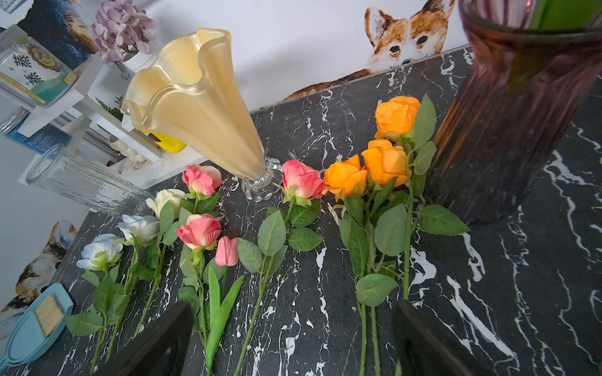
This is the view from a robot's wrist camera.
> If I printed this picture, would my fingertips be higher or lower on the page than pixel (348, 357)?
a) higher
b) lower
a)
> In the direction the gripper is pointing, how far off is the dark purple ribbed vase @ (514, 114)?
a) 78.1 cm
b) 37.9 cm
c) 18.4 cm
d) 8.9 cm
d)
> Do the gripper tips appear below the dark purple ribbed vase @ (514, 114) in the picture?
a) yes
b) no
a)
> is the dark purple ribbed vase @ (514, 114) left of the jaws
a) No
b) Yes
a)
